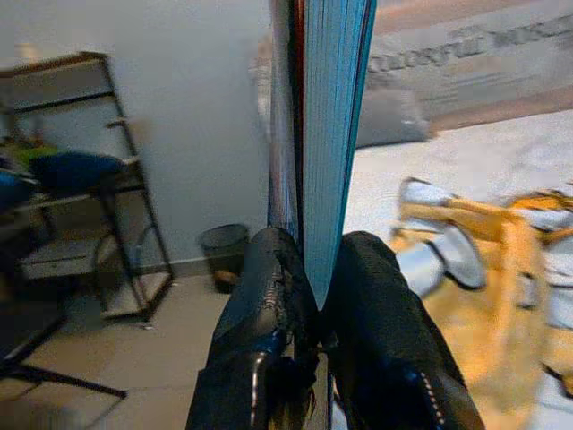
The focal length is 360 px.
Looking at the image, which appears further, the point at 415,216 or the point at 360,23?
the point at 415,216

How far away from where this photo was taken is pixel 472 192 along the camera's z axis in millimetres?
760

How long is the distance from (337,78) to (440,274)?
1.115ft

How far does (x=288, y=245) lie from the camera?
2.98 inches

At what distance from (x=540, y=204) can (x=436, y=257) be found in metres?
0.373

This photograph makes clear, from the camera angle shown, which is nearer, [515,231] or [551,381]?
[551,381]

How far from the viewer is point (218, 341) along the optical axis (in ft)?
0.208

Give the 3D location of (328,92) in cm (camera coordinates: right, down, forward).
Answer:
(0.8, -2.1, 6.6)

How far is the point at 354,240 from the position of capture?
0.081m

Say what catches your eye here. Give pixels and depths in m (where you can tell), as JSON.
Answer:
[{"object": "book", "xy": [320, 135], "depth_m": 0.068}, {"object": "metal shelf rack", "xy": [109, 212]}]

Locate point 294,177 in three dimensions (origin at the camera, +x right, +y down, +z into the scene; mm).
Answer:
(2, -7, 75)

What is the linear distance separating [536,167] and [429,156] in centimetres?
29.5

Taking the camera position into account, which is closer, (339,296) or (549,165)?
(339,296)

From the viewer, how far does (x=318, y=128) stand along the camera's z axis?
68 millimetres

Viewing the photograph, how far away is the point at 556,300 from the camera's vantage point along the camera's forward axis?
1.275 ft

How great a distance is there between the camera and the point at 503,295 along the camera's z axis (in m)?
0.338

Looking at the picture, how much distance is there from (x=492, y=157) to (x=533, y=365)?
0.767 meters

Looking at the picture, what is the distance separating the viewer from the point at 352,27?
63 millimetres
